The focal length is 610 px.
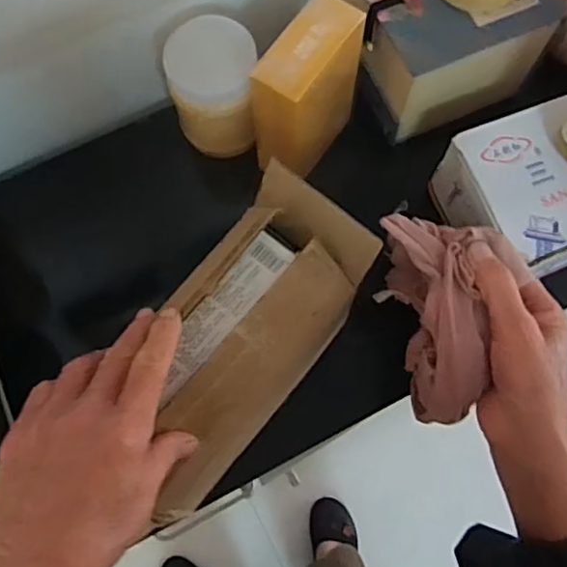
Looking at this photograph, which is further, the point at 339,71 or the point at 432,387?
the point at 339,71

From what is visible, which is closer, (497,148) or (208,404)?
(208,404)

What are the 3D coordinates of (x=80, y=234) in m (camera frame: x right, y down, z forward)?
(-0.221, -0.054, 0.665)

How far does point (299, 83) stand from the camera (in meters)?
0.407

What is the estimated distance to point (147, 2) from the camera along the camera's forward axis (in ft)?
1.554

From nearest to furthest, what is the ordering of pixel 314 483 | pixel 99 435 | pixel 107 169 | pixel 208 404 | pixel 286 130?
1. pixel 99 435
2. pixel 208 404
3. pixel 286 130
4. pixel 107 169
5. pixel 314 483

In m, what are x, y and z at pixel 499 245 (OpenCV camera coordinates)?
(0.138, -0.024, 0.390)

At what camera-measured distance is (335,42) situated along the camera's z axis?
41.6 cm

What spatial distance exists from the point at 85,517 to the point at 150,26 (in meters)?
0.373

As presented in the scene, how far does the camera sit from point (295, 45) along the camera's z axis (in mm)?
415

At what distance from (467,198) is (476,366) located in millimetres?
145

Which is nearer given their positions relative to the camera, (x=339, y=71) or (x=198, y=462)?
(x=198, y=462)

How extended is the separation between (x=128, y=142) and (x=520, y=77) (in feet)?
1.237

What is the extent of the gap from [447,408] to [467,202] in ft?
0.549

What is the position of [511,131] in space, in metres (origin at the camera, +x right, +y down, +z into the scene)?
(0.173, -0.115, 0.464)

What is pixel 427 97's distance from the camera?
487 mm

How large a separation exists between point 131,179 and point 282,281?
31.9 cm

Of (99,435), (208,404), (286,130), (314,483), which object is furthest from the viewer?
(314,483)

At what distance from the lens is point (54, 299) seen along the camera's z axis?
69.9 centimetres

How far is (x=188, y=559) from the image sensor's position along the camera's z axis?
1.228 m

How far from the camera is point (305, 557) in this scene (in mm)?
1213

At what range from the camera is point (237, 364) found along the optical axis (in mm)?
375

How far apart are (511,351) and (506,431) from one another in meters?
0.049
